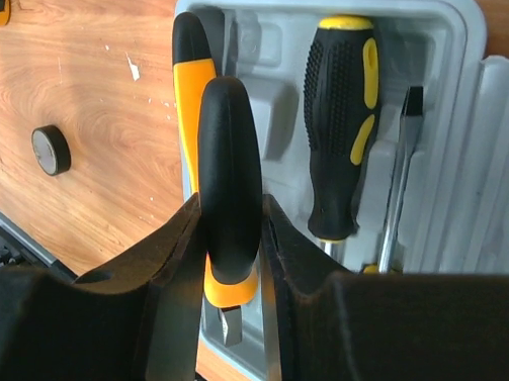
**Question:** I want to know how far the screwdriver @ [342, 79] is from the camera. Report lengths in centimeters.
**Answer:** About 12.6 centimeters.

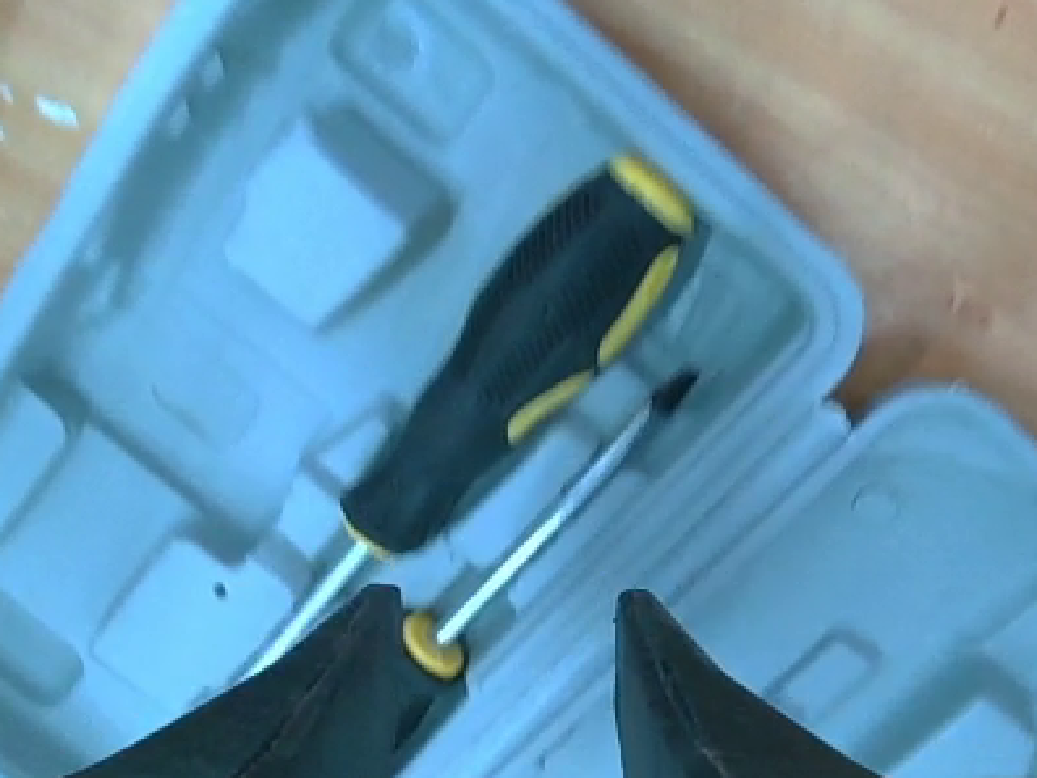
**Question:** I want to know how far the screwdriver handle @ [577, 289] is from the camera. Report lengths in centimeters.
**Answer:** About 16.4 centimeters.

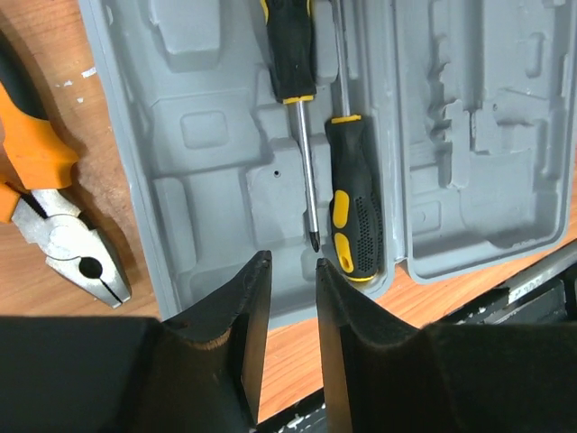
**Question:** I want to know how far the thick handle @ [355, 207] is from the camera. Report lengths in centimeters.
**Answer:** About 17.2 centimeters.

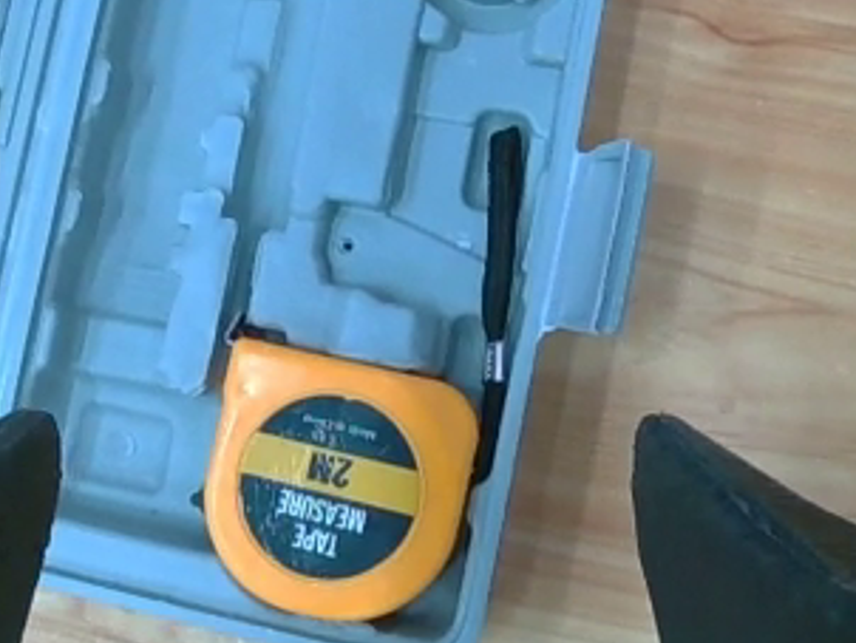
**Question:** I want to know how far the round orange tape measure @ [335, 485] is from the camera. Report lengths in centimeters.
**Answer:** About 24.3 centimeters.

